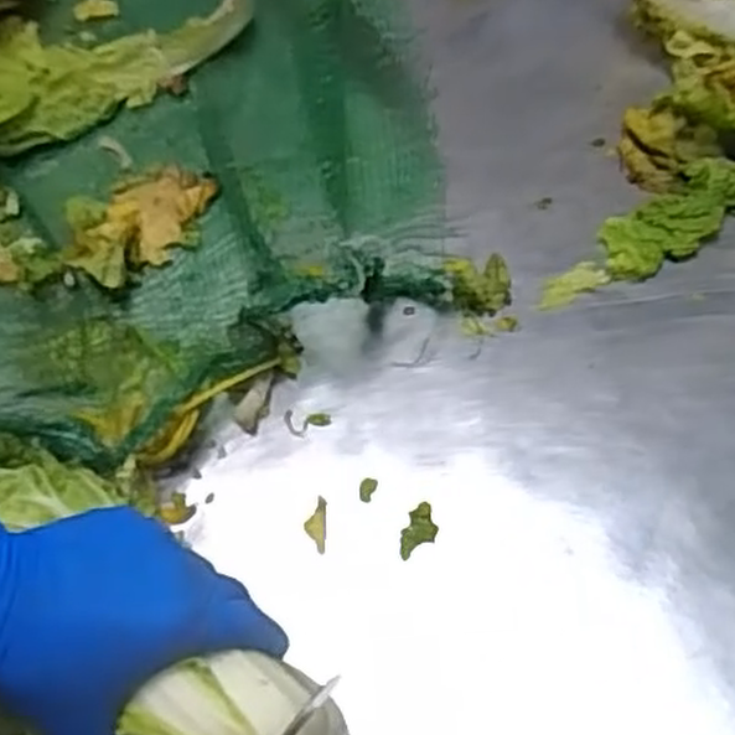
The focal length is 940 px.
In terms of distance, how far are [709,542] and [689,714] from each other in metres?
0.099

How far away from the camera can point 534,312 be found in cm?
62.2

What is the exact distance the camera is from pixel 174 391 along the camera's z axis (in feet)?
1.863

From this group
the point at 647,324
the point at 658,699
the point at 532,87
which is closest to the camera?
the point at 658,699

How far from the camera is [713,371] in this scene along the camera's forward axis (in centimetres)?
58.2

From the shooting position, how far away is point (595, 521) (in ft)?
1.766

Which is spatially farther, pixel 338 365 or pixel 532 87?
pixel 532 87

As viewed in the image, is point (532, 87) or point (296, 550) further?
point (532, 87)

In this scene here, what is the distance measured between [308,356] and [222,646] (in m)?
0.234

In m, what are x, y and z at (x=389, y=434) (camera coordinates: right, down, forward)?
(0.014, 0.042, 0.588)

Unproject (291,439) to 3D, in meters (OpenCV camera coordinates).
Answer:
(-0.046, 0.045, 0.594)

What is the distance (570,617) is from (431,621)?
0.079m

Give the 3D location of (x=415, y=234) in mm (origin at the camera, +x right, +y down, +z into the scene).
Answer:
(35, -91, 661)

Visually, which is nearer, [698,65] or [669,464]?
[669,464]

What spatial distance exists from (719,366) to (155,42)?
0.492 meters

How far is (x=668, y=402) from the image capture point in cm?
57.3

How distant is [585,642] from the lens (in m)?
0.507

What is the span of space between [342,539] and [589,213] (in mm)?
288

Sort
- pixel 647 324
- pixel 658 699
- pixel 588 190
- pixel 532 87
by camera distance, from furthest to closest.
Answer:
pixel 532 87, pixel 588 190, pixel 647 324, pixel 658 699

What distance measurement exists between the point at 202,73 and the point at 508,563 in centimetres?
45.9

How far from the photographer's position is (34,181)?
2.326ft

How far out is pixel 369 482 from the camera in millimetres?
571

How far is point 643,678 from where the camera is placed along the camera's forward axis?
49.0 cm
